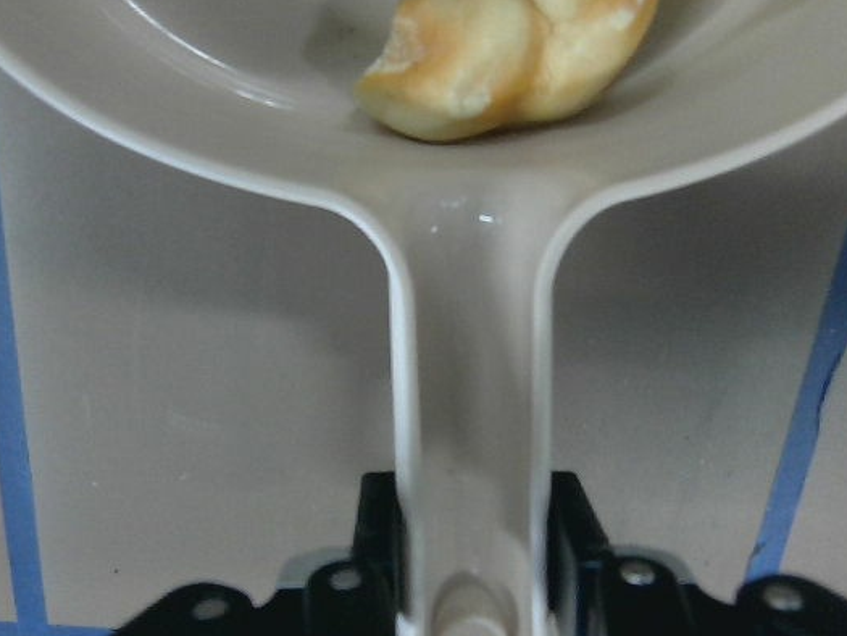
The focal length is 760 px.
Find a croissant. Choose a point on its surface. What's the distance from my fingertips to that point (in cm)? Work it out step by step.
Where the fingertips would meet: at (472, 508), depth ~ 15.9 cm
Croissant: at (486, 57), depth ~ 16.4 cm
Forward = object depth - fingertip depth = 16.4 - 15.9 = 0.5 cm
Right of the fingertips ~ 0.3 cm
Down from the fingertips ~ -9.7 cm
Total distance = sqrt(forward**2 + right**2 + down**2) = sqrt(0.5**2 + 0.3**2 + (-9.7)**2) = 9.7 cm
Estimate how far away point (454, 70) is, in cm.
16.5
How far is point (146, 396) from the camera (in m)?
0.220
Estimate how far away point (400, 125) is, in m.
0.178
